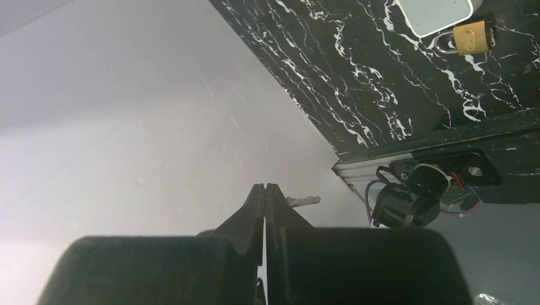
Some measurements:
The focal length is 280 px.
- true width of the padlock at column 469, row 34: 3.5 cm
